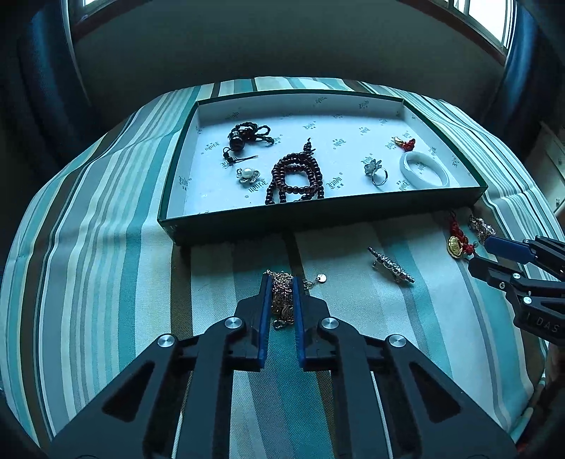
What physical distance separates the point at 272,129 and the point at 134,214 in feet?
0.62

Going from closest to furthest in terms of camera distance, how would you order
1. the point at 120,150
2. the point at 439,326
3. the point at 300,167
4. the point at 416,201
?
the point at 439,326 → the point at 416,201 → the point at 300,167 → the point at 120,150

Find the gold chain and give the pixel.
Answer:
(282, 299)

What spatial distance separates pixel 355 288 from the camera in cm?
14.3

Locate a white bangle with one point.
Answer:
(423, 171)

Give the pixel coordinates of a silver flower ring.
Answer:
[375, 171]

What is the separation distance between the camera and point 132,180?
0.681 feet

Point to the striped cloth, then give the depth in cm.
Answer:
(105,282), 13.7 cm

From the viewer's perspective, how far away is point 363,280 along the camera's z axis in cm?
14.6

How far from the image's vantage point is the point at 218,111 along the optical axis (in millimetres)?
262

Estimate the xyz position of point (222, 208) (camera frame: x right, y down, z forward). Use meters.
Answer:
(-0.051, -0.017, 0.180)

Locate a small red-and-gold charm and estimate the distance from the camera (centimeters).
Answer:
(405, 145), 23.2 centimeters

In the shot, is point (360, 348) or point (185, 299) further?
point (185, 299)

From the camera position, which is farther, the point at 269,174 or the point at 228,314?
the point at 269,174

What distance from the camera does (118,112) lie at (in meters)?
0.56

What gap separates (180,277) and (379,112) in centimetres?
35.9

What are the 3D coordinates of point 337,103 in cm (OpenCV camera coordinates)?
(8.3, -18.8, 28.1)

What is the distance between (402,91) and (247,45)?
50.0cm

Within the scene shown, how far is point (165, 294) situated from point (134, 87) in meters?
0.80

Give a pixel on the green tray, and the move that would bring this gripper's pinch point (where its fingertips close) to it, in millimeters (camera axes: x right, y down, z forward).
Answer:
(317,215), offset (26, -44, 25)

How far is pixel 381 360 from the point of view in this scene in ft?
0.20

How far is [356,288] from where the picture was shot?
0.14 m

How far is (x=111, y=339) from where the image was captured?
4.40 inches
